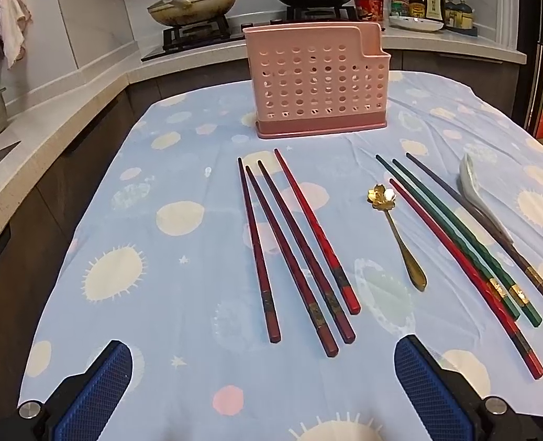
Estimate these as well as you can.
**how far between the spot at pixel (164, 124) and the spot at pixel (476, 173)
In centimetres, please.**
Roughly 47.3 centimeters in a straight line.

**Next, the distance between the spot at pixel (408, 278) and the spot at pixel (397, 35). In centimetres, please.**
Roughly 84.2 centimeters.

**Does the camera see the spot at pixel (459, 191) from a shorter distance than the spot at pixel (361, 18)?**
Yes.

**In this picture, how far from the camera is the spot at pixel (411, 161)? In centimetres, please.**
The spot at pixel (411, 161) sits about 35.2 centimeters away.

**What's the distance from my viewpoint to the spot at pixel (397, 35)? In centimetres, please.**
It's about 77.5 centimeters away.

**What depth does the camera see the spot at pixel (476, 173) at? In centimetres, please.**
It's about 32.5 centimeters away.

